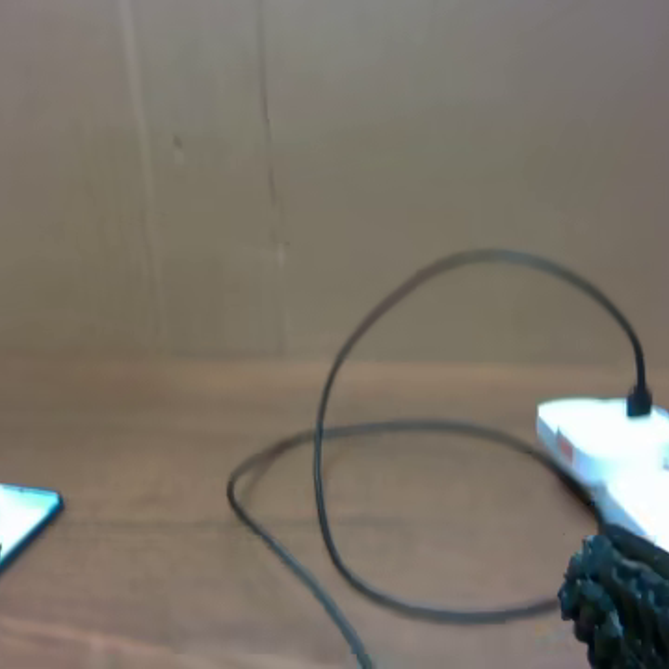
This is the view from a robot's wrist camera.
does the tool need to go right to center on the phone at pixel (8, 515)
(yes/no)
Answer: No.
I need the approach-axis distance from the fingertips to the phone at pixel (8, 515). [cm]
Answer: 26.2 centimetres.
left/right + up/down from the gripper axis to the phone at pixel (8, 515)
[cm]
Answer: Left 20.4 centimetres / down 22.6 centimetres.
